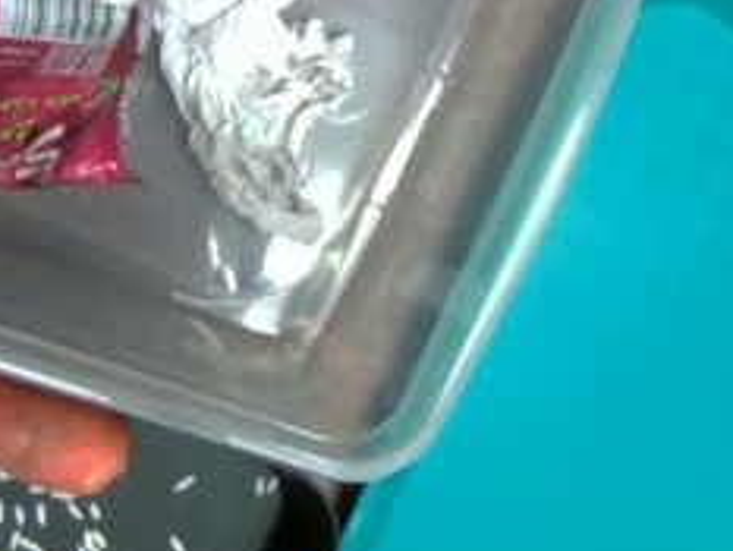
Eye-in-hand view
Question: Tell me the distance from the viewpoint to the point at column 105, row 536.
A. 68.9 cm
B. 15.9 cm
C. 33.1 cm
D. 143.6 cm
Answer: C. 33.1 cm

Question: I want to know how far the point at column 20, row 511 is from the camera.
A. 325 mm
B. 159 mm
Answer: A. 325 mm

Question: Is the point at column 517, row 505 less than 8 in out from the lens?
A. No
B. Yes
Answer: A. No

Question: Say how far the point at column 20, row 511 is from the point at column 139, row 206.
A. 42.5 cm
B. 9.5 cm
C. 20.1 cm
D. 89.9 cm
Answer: B. 9.5 cm

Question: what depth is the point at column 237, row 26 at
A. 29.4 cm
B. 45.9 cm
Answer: A. 29.4 cm

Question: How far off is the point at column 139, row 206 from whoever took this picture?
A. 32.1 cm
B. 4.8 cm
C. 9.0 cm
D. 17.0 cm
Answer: A. 32.1 cm

